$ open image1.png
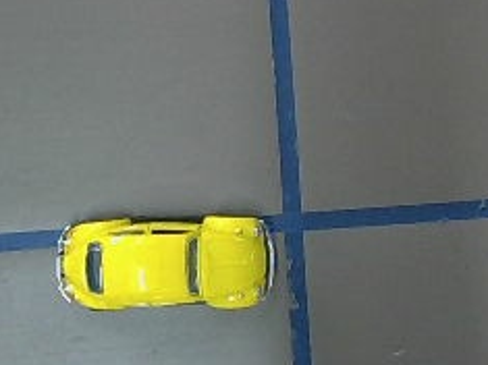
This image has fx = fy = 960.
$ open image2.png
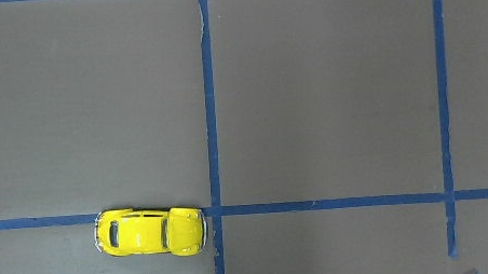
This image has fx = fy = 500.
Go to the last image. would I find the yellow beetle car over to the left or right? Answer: left
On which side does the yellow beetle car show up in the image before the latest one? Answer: left
